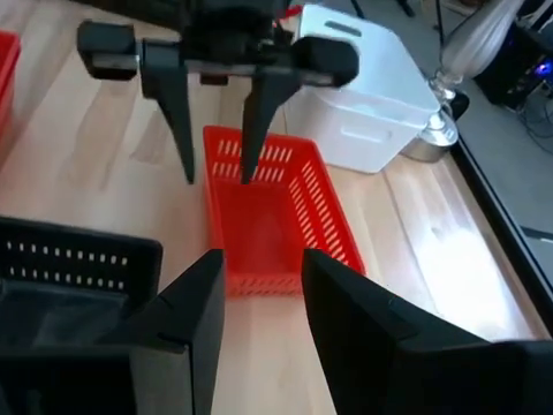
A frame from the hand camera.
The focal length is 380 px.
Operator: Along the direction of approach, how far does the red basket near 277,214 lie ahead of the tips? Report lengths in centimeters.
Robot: The approach depth from the fingertips to the red basket near 277,214 is about 24.0 centimeters.
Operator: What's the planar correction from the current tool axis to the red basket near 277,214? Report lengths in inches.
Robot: In the gripper's own frame, pointing the fingers straight at the red basket near 277,214 calls for a shift of 1.1 inches to the right and 3.1 inches down.
